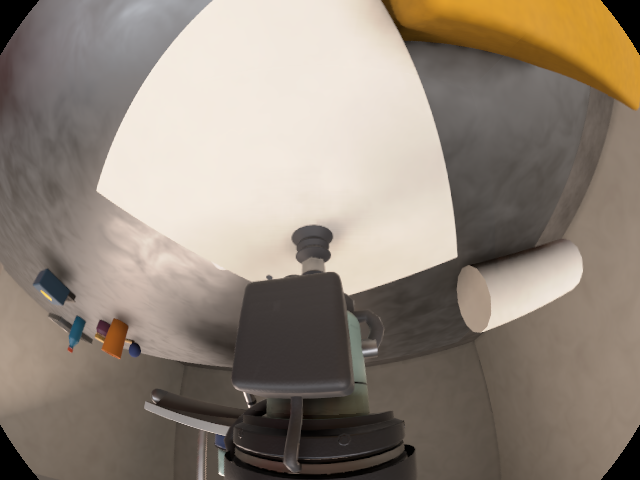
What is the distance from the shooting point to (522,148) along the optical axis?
14.7cm

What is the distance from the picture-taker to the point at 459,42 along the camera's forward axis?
0.239ft

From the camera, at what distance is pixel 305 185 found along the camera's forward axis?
0.10m

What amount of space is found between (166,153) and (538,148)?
31.8 cm

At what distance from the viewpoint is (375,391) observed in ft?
11.22

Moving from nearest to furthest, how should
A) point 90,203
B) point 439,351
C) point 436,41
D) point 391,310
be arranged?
point 436,41 < point 90,203 < point 391,310 < point 439,351

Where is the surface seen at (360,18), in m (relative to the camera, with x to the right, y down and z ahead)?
(0.012, -0.068, 0.043)

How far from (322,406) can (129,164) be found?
12.9 cm

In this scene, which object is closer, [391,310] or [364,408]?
[364,408]

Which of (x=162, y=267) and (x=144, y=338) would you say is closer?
(x=162, y=267)

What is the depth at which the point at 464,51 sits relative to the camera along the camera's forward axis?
0.10m

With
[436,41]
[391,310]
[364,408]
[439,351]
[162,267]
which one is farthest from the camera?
[439,351]

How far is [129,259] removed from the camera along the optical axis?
24.7 cm

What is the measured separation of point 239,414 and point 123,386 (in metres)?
4.25

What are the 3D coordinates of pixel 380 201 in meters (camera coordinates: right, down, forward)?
(0.031, -0.020, 0.111)

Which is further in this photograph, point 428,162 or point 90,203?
point 90,203

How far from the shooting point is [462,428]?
7.903 feet

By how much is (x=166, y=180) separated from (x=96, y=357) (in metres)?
4.73

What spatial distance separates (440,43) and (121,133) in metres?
0.20

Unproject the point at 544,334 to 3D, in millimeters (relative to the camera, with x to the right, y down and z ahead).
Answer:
(2849, 1199, 1597)

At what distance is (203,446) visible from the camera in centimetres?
44.5

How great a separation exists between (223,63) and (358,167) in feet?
0.23

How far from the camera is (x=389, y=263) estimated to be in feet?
0.55
